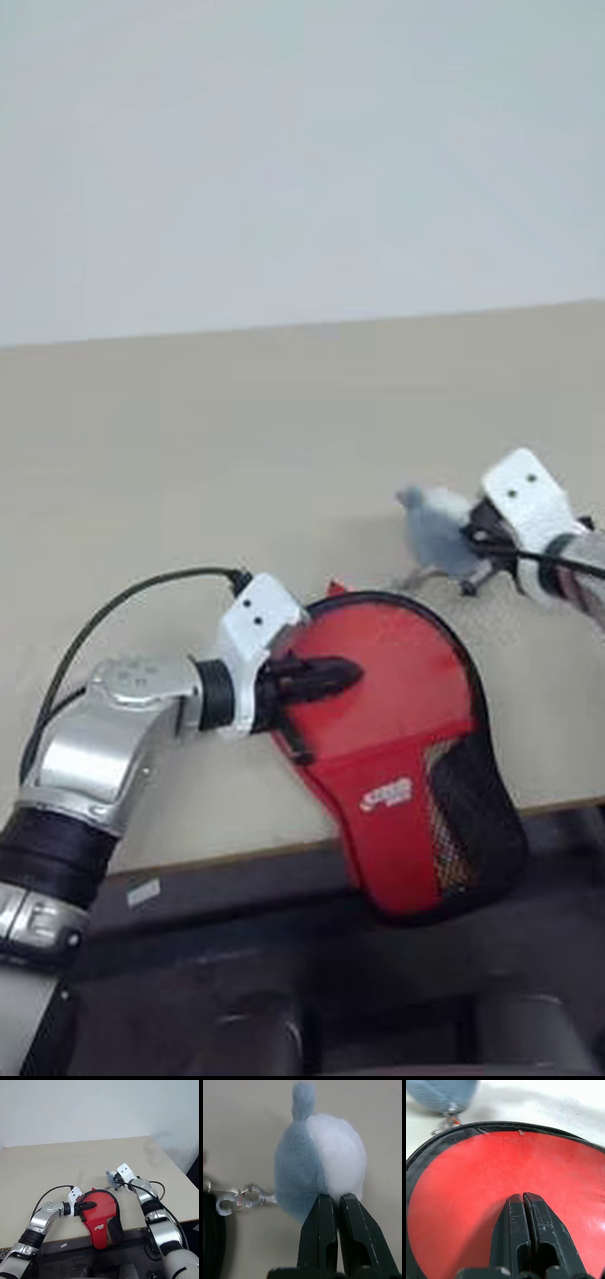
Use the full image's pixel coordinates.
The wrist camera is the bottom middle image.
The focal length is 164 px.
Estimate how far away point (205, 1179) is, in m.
0.147
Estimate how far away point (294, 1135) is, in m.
0.095
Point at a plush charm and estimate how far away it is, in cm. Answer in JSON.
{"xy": [318, 1169], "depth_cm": 8.7}
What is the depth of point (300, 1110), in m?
0.093
